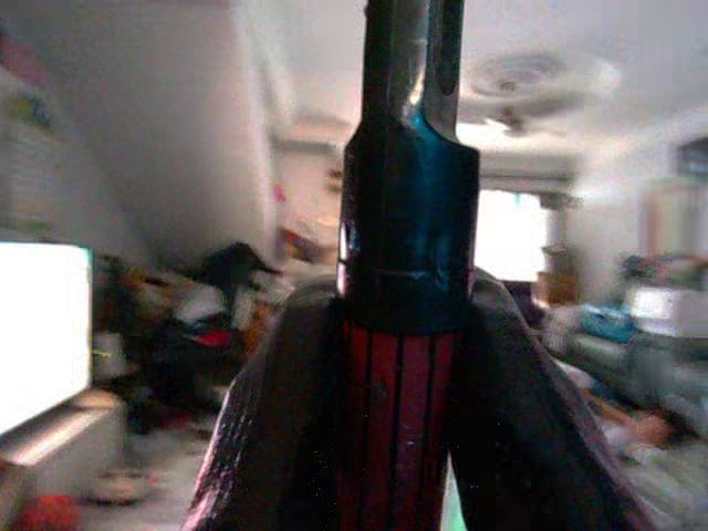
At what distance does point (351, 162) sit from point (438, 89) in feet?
0.054

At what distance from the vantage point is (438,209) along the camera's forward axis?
0.065 meters

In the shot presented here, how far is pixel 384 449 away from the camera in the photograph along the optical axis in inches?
2.86

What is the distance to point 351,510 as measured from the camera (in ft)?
0.256

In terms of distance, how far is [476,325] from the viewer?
0.073 metres

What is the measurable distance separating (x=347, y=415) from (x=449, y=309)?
0.080 ft

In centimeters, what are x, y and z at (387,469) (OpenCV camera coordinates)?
(0.5, 3.3, 7.3)

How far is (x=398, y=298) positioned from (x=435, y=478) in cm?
3.4

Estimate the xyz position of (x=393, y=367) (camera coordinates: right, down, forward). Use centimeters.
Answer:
(0.6, 1.6, 6.9)

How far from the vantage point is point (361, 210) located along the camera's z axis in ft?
0.220

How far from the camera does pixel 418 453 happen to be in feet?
0.239

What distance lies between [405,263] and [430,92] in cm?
2.5

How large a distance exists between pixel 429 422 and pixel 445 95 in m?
0.050

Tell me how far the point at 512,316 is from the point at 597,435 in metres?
0.022

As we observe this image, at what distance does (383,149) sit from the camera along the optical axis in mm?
64

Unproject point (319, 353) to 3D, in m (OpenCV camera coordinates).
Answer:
(-0.005, 0.013, 0.067)

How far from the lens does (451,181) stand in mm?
65

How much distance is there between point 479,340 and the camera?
0.232 feet
